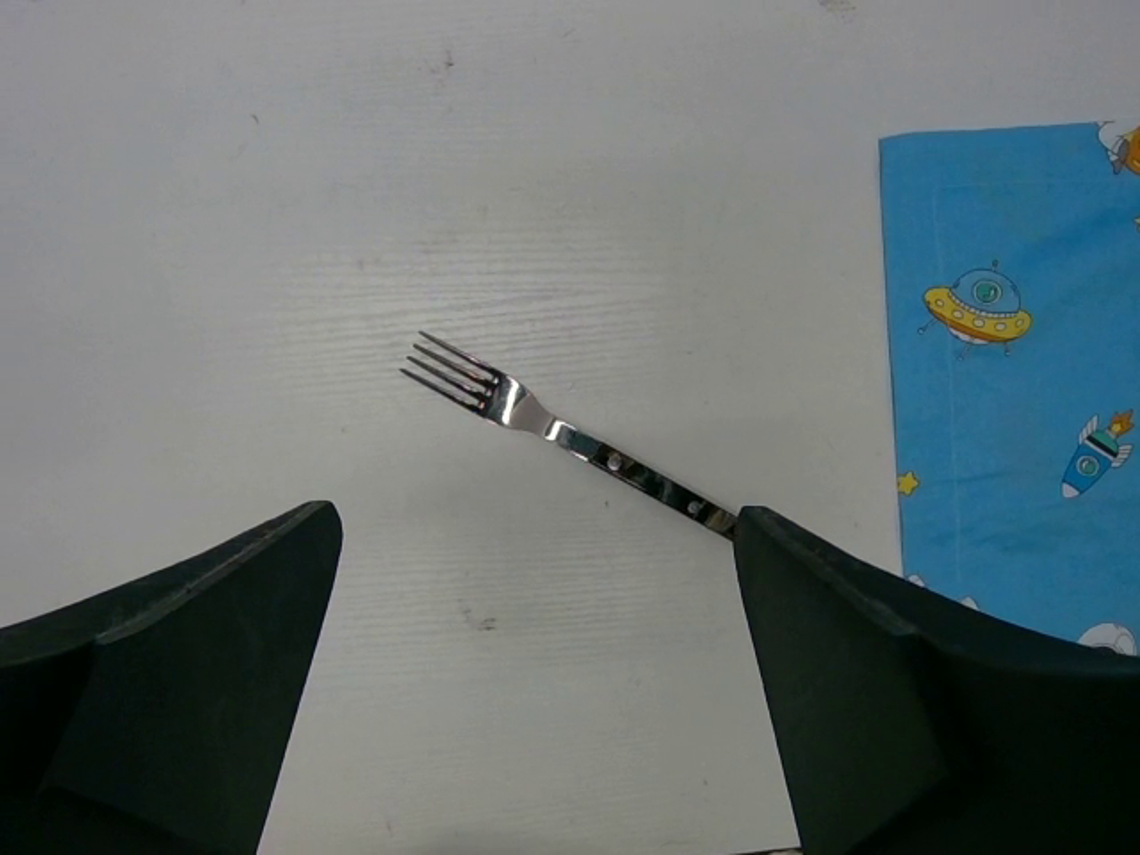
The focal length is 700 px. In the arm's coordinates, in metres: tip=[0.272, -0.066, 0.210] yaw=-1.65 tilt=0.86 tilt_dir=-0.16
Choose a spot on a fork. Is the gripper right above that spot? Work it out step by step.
Fork: at (485, 390)
Going straight down, the gripper lands at: (516, 463)
Offset right in the image: about -0.015 m
Offset up in the image: about 0.036 m
Image right, in the arm's axes = (cos(yaw), sin(yaw)) = (cos(-1.65), sin(-1.65)) = (-0.079, -0.997)
Image up, in the arm's axes = (-sin(yaw), cos(yaw)) = (0.997, -0.079)
Move = offset right * image right + offset up * image up = -0.015 * (-0.079, -0.997) + 0.036 * (0.997, -0.079) = (0.037, 0.012) m
Goal = tip + move = (0.272, -0.066) + (0.037, 0.012) = (0.309, -0.054) m
Distance to move = sqrt(0.037^2 + 0.012^2) = 0.039 m
Lined up (within 0.02 m)? 0.039 >= 0.02, so no
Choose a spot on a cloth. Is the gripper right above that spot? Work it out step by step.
Cloth: at (1010, 227)
Going straight down, the gripper lands at: (516, 463)
Offset right in the image: about 0.252 m
Offset up in the image: about 0.120 m
Image right, in the arm's axes = (cos(yaw), sin(yaw)) = (cos(-1.65), sin(-1.65)) = (-0.079, -0.997)
Image up, in the arm's axes = (-sin(yaw), cos(yaw)) = (0.997, -0.079)
Move = offset right * image right + offset up * image up = 0.252 * (-0.079, -0.997) + 0.120 * (0.997, -0.079) = (0.100, -0.261) m
Goal = tip + move = (0.272, -0.066) + (0.100, -0.261) = (0.372, -0.327) m
Distance to move = sqrt(0.100^2 + (-0.261)^2) = 0.280 m
Lined up (within 0.02 m)? 0.280 >= 0.02, so no
